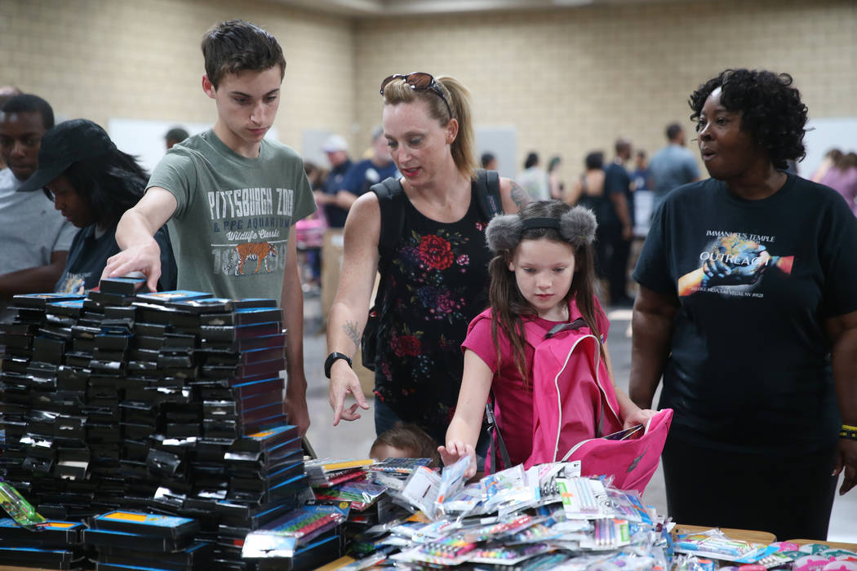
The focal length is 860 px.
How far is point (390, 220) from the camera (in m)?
2.473
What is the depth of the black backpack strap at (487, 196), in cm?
253.7
